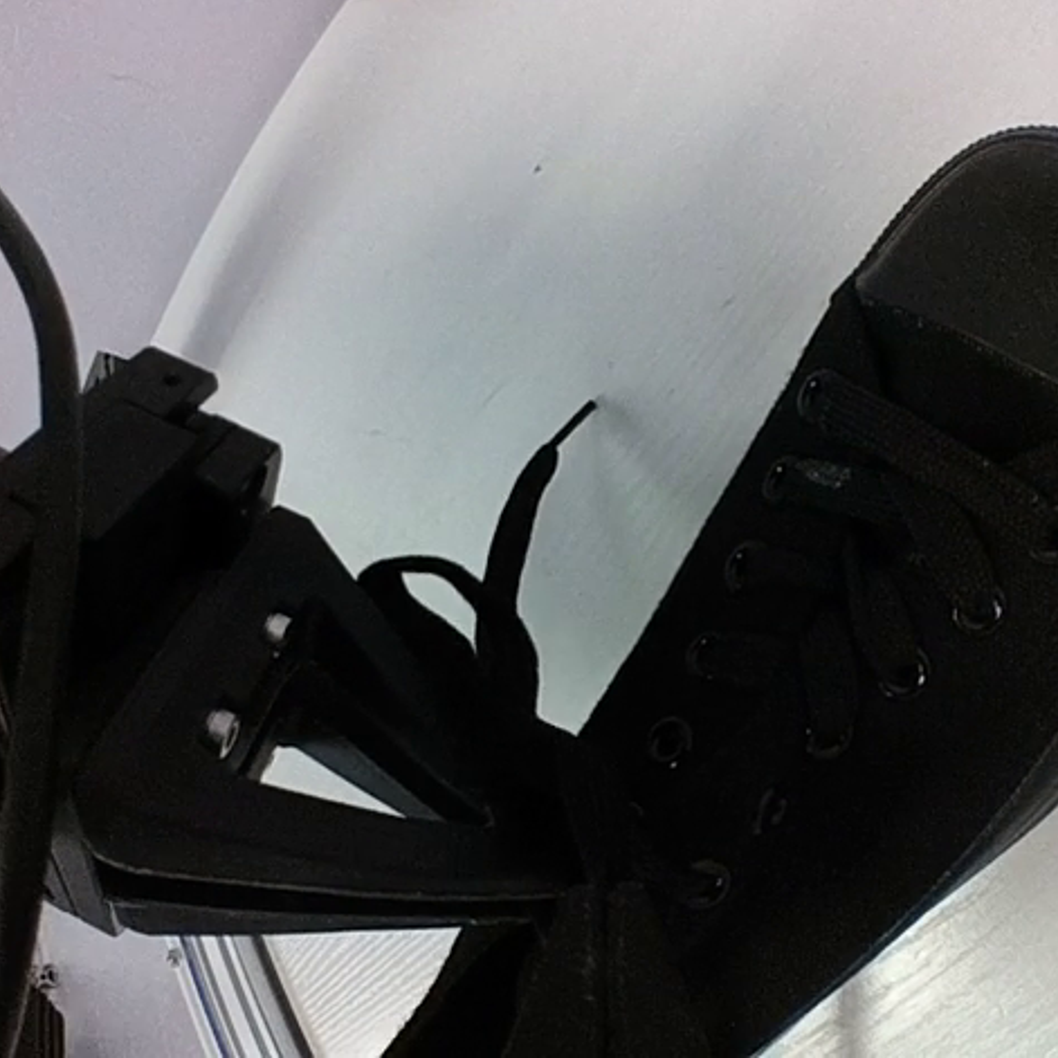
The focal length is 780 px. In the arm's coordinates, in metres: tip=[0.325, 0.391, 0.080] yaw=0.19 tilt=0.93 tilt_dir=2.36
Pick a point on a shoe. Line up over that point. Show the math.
Shoe: pixel (933, 596)
Spot straight below the gripper: (759, 860)
Error right in the picture ≈ 0.033 m
Error up in the picture ≈ 0.044 m
Picture right, in the arm's axes = (cos(yaw), sin(yaw)) = (cos(0.19), sin(0.19)) = (0.982, 0.189)
Picture up, in the arm's axes = (-sin(yaw), cos(yaw)) = (-0.189, 0.982)
Move = error right * picture right + error up * picture up = 0.033 * (0.982, 0.189) + 0.044 * (-0.189, 0.982) = (0.024, 0.049) m
New position = tip + move = (0.325, 0.391) + (0.024, 0.049) = (0.349, 0.440) m
Length of the move = sqrt(0.024^2 + 0.049^2) = 0.055 m
Lined up to begin with (within 0.02 m)? 0.055 >= 0.02, so no
